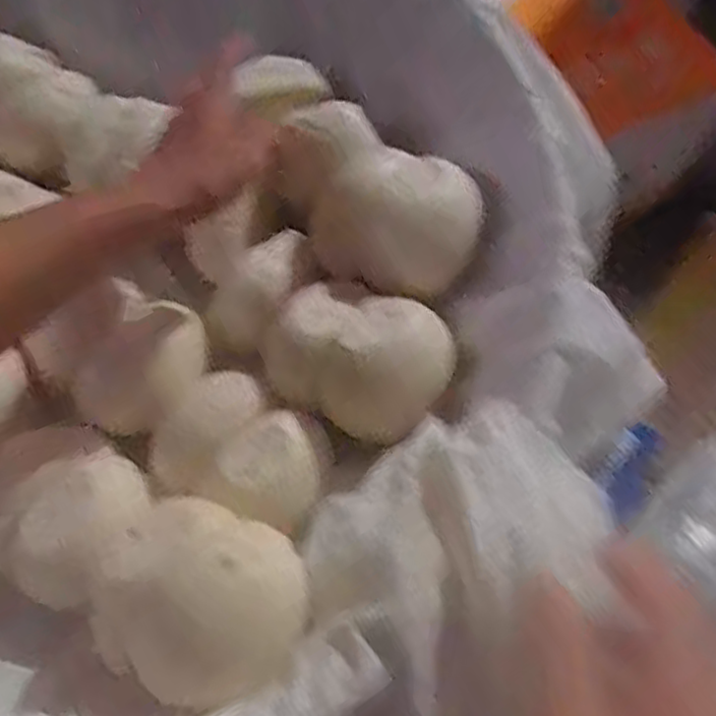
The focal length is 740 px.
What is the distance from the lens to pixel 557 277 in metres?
0.46

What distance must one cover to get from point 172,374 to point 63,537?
0.13 m

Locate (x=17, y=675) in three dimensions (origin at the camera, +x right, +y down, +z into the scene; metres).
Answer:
(-0.207, 0.193, 0.450)

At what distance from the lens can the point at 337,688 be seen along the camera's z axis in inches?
14.26

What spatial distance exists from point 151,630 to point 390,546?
0.14m

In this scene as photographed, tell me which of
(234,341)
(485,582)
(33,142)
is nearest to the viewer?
(485,582)

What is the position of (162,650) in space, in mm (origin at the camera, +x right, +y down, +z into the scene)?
(-108, 162, 409)

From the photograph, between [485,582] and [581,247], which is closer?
[485,582]

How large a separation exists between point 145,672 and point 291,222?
0.32 m

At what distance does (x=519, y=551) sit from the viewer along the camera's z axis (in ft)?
1.21

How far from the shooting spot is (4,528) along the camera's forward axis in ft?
1.45

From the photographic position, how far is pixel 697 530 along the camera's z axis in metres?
0.41

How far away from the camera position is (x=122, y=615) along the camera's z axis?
1.347 feet

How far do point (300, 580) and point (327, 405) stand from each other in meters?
0.12

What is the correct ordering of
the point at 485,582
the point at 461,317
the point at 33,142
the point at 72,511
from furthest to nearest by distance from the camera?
the point at 33,142
the point at 461,317
the point at 72,511
the point at 485,582

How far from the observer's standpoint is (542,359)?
0.44 m

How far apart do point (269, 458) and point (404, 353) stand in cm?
11.1

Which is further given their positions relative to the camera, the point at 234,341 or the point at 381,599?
the point at 234,341

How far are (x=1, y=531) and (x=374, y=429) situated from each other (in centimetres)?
23.9

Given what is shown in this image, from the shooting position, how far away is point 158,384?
511 millimetres

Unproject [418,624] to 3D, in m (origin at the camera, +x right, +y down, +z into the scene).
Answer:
(0.030, 0.132, 0.366)

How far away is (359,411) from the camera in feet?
1.64

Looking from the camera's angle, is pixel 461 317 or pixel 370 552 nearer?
pixel 370 552
